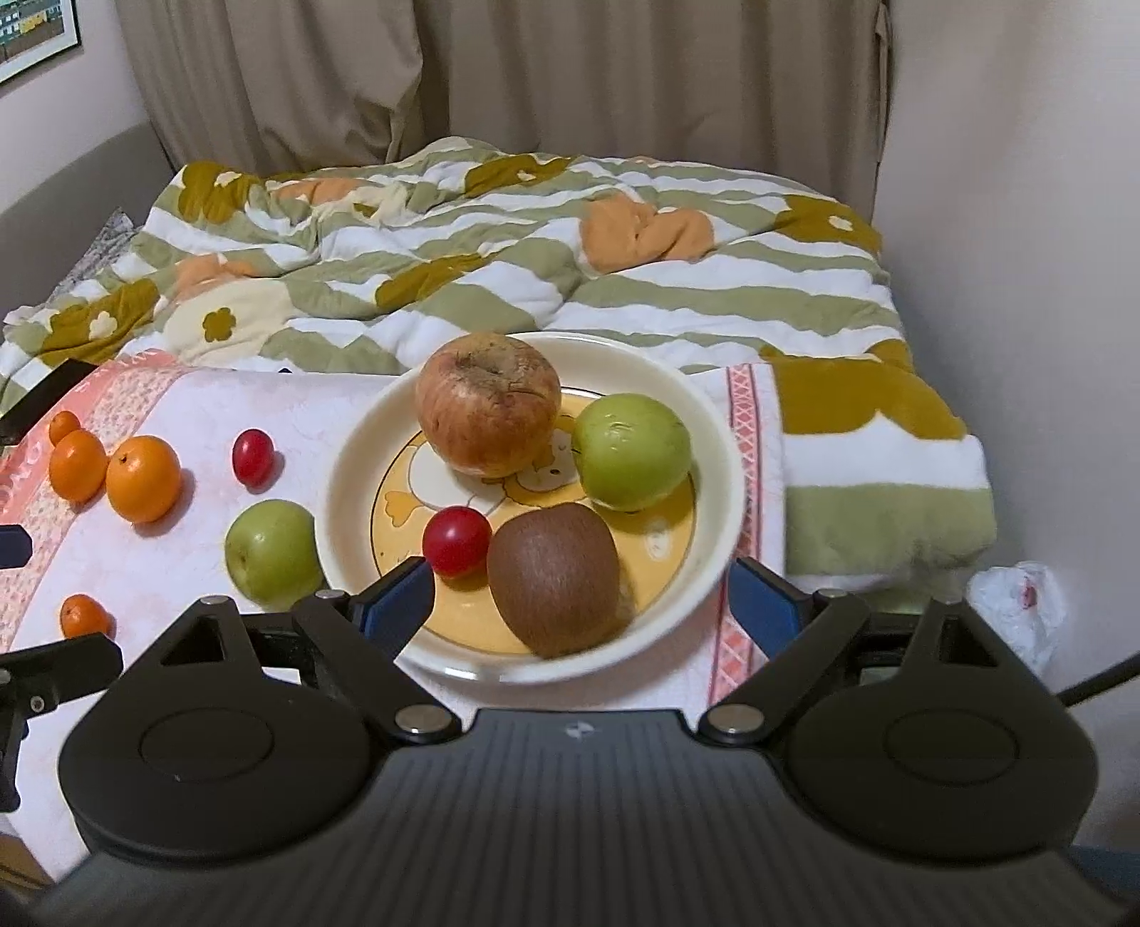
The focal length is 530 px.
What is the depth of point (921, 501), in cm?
36.3
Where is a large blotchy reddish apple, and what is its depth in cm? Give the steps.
Pixel: (489, 397)
Opposite edges: (417, 381), (553, 427)
Span in the image = √((553 - 417)² + (427 - 381)²) = 144 px
True span ≈ 6.8 cm
Depth = focal length · true span / span in the image = 530 · 6.8 / 144 = 25.0 cm
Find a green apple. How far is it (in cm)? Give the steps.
Pixel: (631, 448)
Opposite edges: (617, 394), (647, 506)
Span in the image = √((647 - 617)² + (506 - 394)²) = 116 px
True span ≈ 5.3 cm
Depth = focal length · true span / span in the image = 530 · 5.3 / 116 = 24.2 cm
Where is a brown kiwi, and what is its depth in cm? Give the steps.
Pixel: (552, 561)
Opposite edges: (492, 597), (619, 565)
Span in the image = √((619 - 492)² + (597 - 565)²) = 131 px
True span ≈ 5.2 cm
Depth = focal length · true span / span in the image = 530 · 5.2 / 131 = 21.0 cm
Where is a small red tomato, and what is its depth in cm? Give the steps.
Pixel: (457, 535)
Opposite edges: (446, 578), (464, 506)
Span in the image = √((464 - 446)² + (578 - 506)²) = 74 px
True span ≈ 3.3 cm
Depth = focal length · true span / span in the image = 530 · 3.3 / 74 = 23.6 cm
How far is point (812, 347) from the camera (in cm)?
61.8
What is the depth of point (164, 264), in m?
0.919
